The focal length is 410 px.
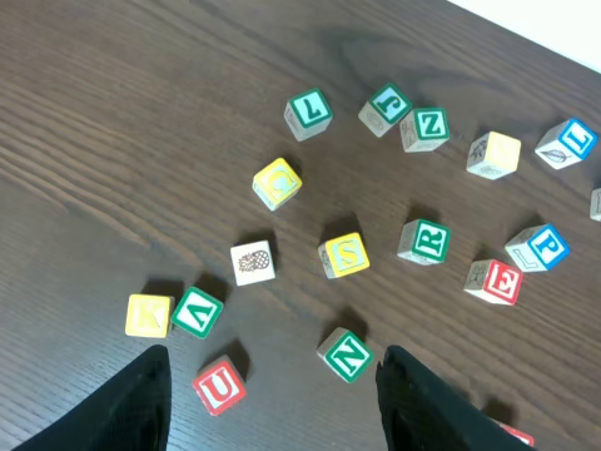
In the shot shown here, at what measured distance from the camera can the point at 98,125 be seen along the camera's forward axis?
1.133 feet

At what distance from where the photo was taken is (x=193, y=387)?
0.322 meters

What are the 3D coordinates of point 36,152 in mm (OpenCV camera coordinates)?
(-227, -63, 333)

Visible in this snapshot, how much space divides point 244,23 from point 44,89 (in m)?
0.193

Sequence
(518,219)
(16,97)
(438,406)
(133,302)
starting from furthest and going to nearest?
1. (518,219)
2. (16,97)
3. (133,302)
4. (438,406)

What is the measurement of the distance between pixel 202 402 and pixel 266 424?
55 millimetres

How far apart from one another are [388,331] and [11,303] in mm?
313

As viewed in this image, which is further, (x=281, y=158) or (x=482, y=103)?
(x=482, y=103)

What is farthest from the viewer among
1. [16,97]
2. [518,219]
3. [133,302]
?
[518,219]

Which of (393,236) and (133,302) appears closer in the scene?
(133,302)

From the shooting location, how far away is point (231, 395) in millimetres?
299

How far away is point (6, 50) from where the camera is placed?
0.343 m

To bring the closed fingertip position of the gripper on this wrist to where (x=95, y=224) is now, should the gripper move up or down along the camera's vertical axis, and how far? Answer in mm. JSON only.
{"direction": "up", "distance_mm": 34}

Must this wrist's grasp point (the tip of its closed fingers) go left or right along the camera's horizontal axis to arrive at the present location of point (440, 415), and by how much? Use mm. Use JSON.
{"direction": "right", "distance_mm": 30}

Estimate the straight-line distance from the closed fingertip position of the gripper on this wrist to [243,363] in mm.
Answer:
254

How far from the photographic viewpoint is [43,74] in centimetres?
34.5

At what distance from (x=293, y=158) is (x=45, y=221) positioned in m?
0.219

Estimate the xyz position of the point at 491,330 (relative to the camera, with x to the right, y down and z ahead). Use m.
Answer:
(0.169, 0.093, 0.372)

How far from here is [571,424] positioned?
1.214 feet

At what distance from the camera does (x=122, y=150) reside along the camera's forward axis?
0.345m

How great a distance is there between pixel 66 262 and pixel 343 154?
0.257 m

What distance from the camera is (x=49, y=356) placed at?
308mm

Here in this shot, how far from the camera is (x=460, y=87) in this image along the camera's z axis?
410 mm

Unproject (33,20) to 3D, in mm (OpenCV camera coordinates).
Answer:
(-244, -187, 352)

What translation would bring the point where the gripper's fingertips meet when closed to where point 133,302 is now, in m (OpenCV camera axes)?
(-0.118, 0.024, 0.203)

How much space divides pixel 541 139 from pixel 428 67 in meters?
0.130
